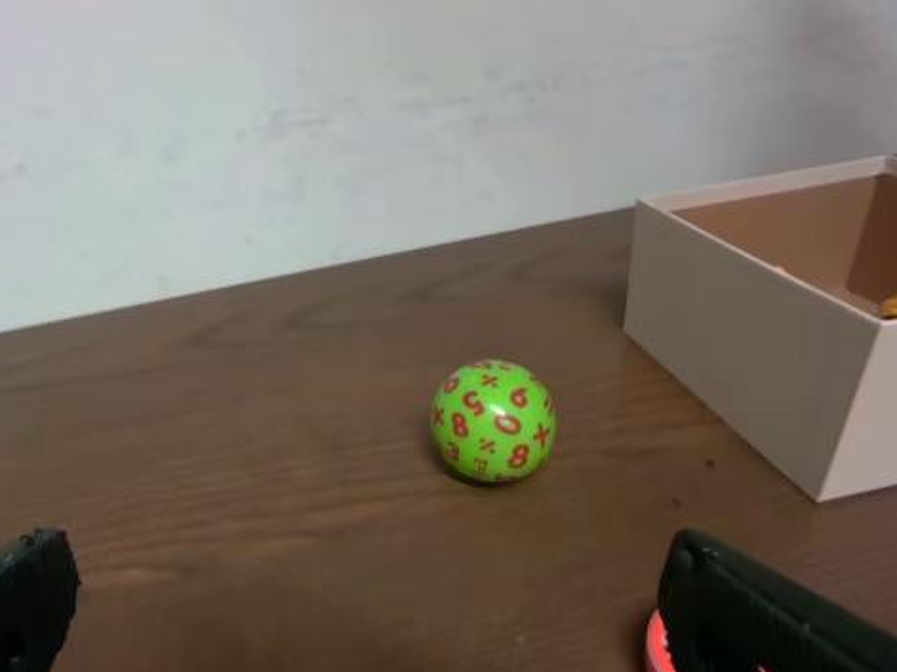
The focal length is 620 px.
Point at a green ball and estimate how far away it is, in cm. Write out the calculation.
Position in the image: (494, 410)
Edges: (431, 420), (555, 420)
Size in the image = 555 - 431 = 124 px
Physical size ≈ 6.3 cm
Distance = focal length · physical size / size in the image = 620 · 6.3 / 124 = 31.5 cm
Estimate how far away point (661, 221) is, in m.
0.381
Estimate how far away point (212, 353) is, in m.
0.505
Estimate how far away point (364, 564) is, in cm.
30.7
